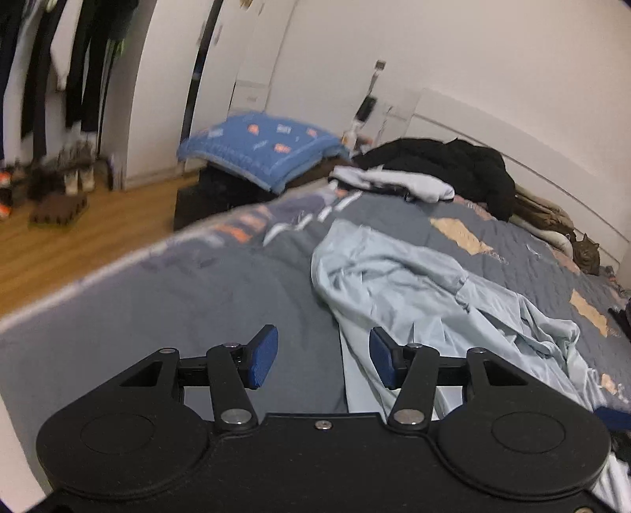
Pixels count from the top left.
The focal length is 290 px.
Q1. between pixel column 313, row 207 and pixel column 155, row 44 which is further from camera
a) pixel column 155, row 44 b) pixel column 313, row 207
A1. a

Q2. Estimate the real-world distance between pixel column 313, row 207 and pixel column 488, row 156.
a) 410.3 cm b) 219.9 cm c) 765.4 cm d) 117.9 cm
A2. d

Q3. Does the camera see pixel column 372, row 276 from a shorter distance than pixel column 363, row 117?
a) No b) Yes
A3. b

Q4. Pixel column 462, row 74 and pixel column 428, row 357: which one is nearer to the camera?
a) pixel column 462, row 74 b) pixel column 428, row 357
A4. b

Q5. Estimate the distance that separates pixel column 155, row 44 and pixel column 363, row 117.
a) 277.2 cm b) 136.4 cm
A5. b

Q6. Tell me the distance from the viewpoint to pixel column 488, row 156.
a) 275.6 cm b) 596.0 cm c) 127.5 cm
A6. c

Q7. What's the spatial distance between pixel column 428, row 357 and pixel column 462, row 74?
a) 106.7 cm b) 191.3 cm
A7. b

